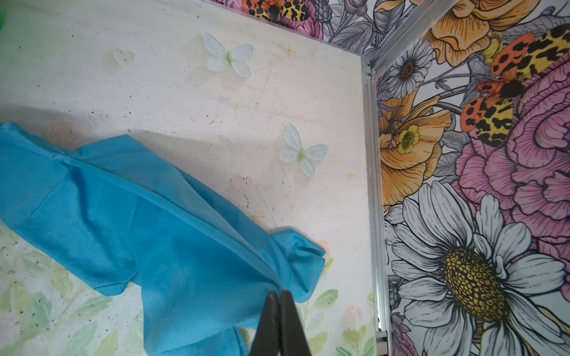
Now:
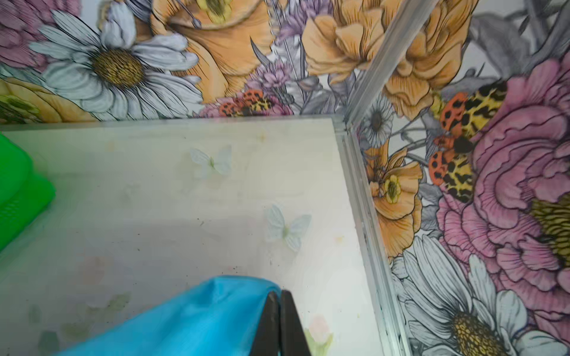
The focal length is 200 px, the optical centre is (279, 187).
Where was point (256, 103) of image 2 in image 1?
[290, 7]
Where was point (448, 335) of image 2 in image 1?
[435, 268]
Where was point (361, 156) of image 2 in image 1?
[376, 107]
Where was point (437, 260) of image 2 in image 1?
[443, 203]
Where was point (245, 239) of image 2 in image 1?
[258, 151]
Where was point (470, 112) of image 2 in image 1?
[533, 54]
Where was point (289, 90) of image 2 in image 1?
[331, 1]
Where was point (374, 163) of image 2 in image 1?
[392, 114]
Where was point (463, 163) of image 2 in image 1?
[506, 108]
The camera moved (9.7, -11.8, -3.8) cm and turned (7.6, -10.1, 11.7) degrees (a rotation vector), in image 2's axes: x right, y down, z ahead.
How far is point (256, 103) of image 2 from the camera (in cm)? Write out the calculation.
In image 1: (290, 7)
Lens distortion: small, but non-square pixels can throw off triangulation
Estimated depth ≈ 54.3 cm
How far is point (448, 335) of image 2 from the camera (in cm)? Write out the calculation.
In image 1: (435, 268)
Lens distortion: small, but non-square pixels can throw off triangulation
Estimated depth ≈ 34.1 cm
